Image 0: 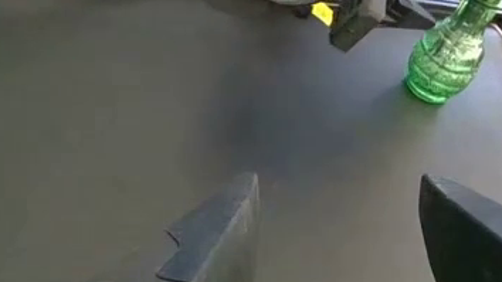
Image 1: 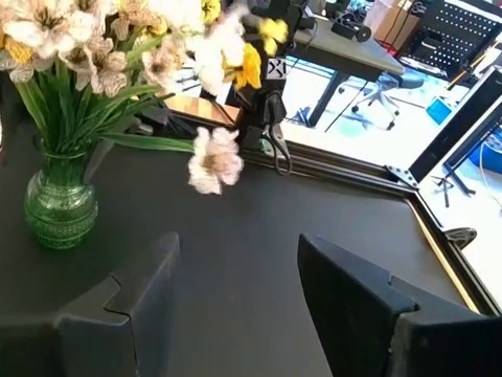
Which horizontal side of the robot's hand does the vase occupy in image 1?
left

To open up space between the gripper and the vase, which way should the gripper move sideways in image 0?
left

